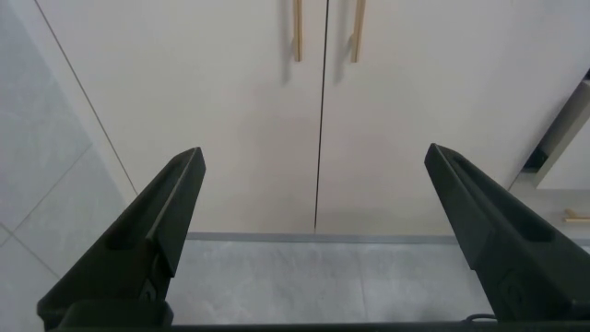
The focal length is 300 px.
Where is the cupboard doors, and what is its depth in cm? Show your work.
Location: (387, 110)
Edge pixels: (323, 117), (554, 117)
Apparent size = 554 − 323 = 231 px
Actual size ≈ 41.3 cm
Distance from the camera = focal length × actual size / apparent size = 300 × 41.3 / 231 = 53.6 cm
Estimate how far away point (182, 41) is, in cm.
44.0
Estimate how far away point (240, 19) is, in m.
0.418
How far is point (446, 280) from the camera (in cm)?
74.9
